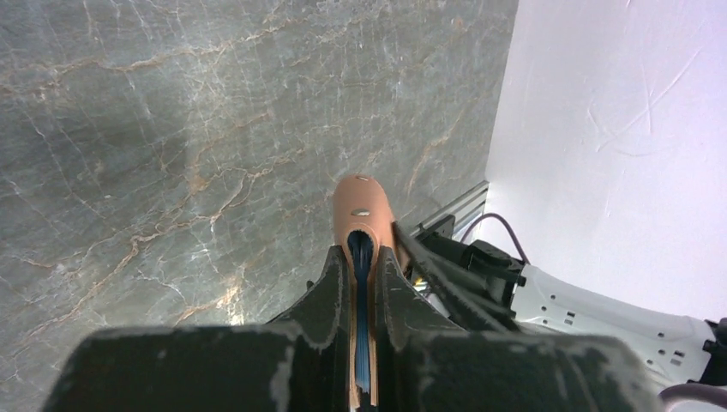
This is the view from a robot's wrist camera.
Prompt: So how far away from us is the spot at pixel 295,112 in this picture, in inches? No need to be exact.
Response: 11in

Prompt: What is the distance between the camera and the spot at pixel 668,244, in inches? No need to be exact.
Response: 25in

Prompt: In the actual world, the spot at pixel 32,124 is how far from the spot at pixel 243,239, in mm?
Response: 137mm

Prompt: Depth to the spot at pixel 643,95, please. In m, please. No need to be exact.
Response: 0.60m

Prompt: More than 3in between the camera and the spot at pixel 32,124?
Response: yes

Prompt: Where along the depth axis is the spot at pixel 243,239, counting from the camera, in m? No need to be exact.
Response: 0.27m

